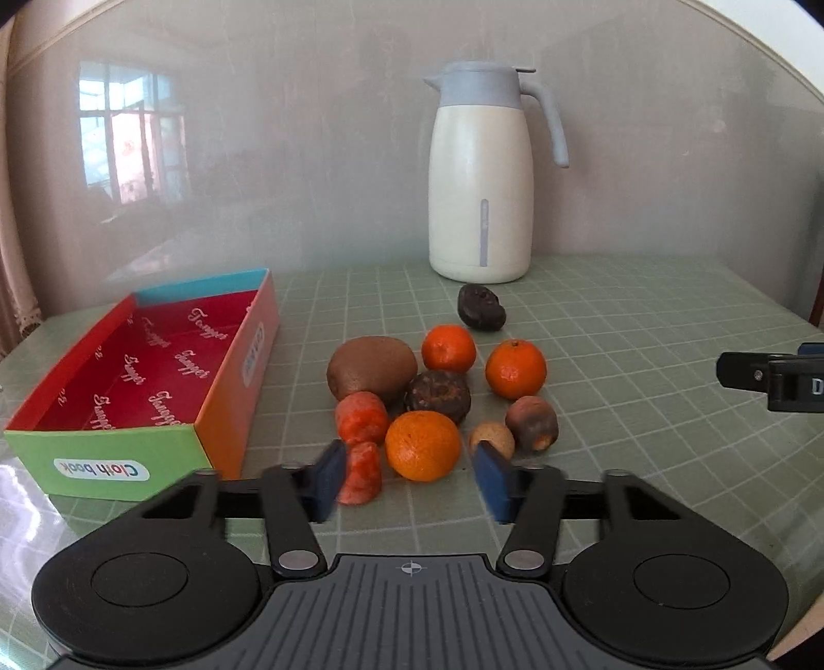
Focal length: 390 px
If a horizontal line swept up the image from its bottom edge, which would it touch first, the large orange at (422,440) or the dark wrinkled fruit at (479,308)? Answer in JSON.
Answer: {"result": "the large orange"}
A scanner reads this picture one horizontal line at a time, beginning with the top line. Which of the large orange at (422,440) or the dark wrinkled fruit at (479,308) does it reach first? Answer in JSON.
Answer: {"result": "the dark wrinkled fruit"}
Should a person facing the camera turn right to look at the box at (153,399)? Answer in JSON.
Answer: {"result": "yes"}
